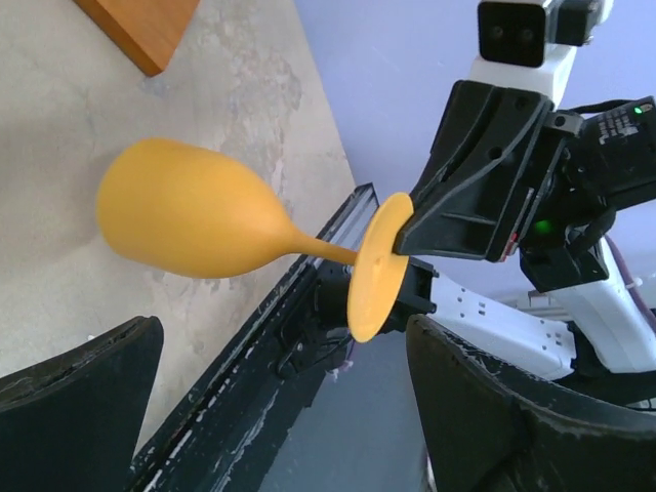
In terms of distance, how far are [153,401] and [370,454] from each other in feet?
1.400

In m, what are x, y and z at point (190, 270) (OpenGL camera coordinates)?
(-0.078, -0.014, -0.243)

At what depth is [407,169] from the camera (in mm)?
756

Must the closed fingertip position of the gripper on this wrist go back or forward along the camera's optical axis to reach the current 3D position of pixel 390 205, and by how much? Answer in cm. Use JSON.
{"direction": "forward", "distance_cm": 5.5}

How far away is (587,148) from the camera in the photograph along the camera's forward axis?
307 mm

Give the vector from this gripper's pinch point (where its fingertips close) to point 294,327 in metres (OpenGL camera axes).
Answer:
(-0.025, -0.071, -0.375)

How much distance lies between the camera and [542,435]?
67 mm

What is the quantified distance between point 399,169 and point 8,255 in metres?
0.605

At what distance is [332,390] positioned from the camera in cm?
59.4

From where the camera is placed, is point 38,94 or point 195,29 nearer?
point 38,94

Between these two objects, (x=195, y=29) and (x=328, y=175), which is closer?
(x=195, y=29)

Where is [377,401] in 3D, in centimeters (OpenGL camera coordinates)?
(7.9, -25.2, -71.7)

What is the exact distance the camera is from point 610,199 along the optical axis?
1.037ft

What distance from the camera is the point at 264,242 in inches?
9.23

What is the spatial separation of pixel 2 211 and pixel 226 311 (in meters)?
0.220

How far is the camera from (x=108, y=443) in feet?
0.340

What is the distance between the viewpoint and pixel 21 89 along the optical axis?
286 millimetres

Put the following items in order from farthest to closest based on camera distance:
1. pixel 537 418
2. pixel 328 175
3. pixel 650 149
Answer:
pixel 328 175, pixel 650 149, pixel 537 418

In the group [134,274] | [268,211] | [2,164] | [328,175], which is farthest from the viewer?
[328,175]

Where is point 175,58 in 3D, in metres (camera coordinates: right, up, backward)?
(-0.149, 0.182, -0.421)

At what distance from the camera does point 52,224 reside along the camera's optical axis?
0.294m

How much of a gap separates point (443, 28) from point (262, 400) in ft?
1.797

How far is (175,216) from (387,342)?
0.622 metres

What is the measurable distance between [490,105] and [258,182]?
0.144 metres

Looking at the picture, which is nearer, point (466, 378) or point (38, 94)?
point (466, 378)

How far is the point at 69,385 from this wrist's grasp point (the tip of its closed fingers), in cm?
7.2

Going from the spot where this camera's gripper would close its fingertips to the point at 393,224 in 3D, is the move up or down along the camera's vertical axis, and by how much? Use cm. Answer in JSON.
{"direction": "up", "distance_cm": 3.7}
